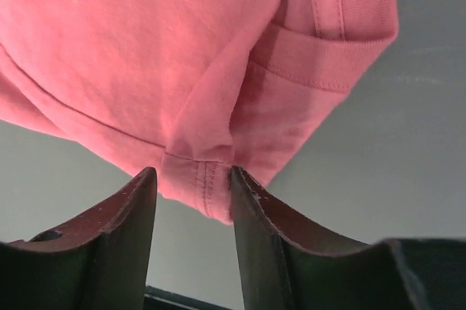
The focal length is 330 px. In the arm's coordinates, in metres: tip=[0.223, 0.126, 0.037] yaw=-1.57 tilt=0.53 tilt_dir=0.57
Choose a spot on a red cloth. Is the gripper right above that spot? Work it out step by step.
Red cloth: at (189, 54)
Spot straight below the gripper: (201, 159)
Offset right in the picture: about -0.012 m
Offset up in the picture: about 0.048 m
Picture right, in the arm's axes = (cos(yaw), sin(yaw)) = (cos(-1.57), sin(-1.57)) = (0.001, -1.000)
Picture up, in the arm's axes = (-sin(yaw), cos(yaw)) = (1.000, 0.001)
Move = offset right * picture right + offset up * picture up = -0.012 * (0.001, -1.000) + 0.048 * (1.000, 0.001) = (0.048, 0.012) m
Goal = tip + move = (0.223, 0.126) + (0.048, 0.012) = (0.271, 0.138) m
Distance to move = sqrt(0.048^2 + 0.012^2) = 0.049 m
Lined up (within 0.02 m)? 0.049 >= 0.02, so no
